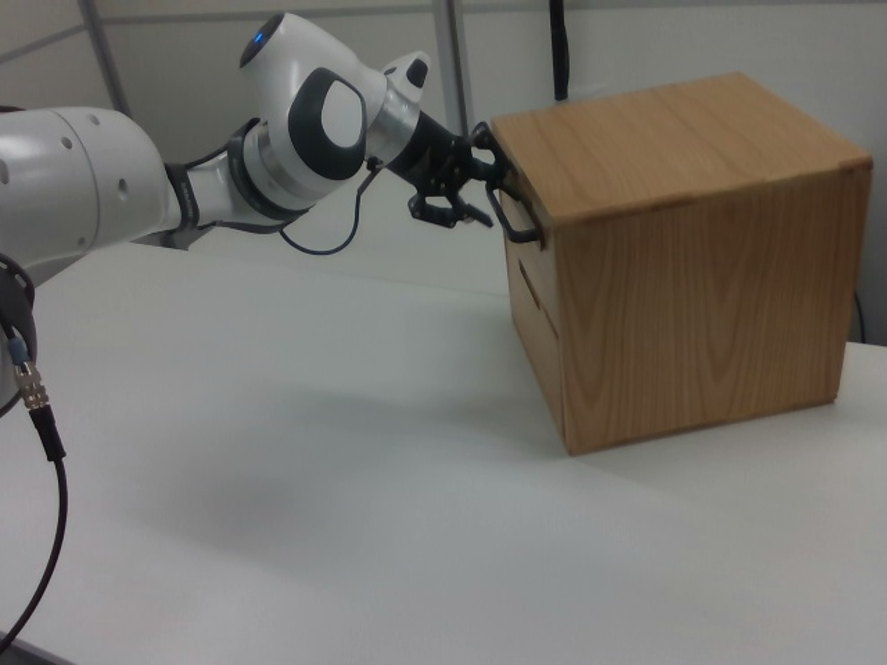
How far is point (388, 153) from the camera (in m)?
0.898
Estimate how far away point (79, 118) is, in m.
0.613
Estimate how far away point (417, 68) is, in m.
0.911
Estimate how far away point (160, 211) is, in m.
0.664
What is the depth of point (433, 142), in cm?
91.9
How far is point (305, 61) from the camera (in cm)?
81.1
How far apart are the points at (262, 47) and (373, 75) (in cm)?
12.3
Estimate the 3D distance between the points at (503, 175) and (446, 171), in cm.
7.2
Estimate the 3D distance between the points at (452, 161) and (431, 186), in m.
0.039
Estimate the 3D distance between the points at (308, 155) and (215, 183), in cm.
11.5
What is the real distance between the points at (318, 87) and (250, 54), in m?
0.079
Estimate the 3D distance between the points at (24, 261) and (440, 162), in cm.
46.8
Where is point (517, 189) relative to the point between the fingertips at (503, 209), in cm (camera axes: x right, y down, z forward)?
1.5, -2.1, -2.4
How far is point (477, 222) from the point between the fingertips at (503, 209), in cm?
3.8
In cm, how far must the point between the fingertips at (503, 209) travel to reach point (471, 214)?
4.4
